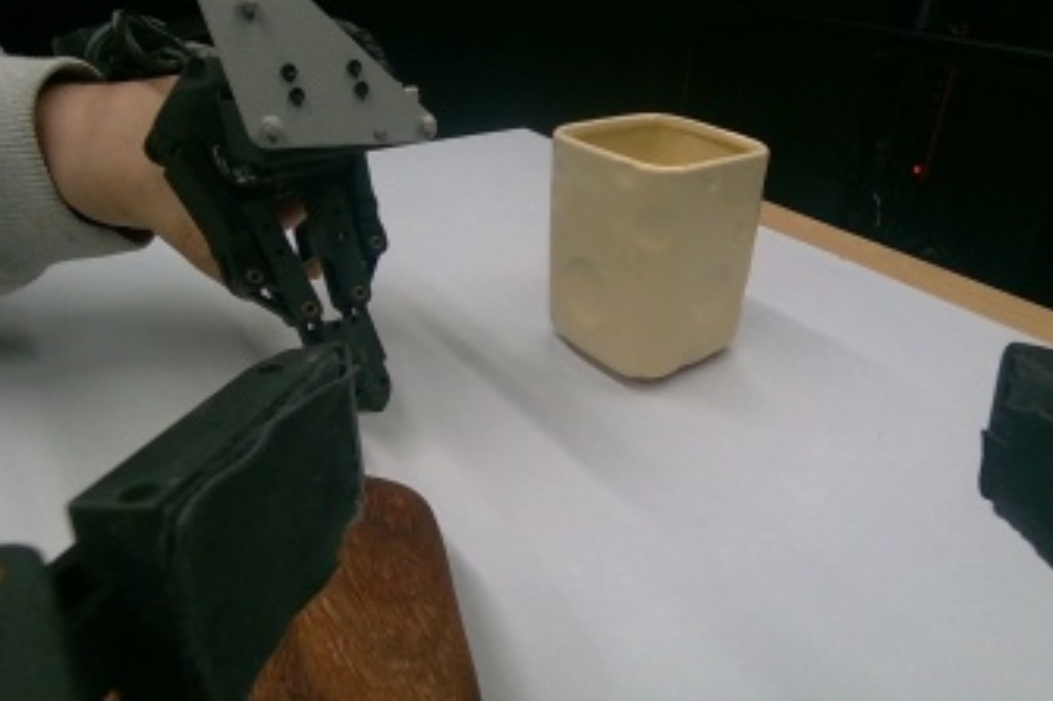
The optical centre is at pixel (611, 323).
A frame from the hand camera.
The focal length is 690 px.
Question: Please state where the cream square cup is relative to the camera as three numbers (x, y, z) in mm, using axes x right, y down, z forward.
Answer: [18, -60, 277]

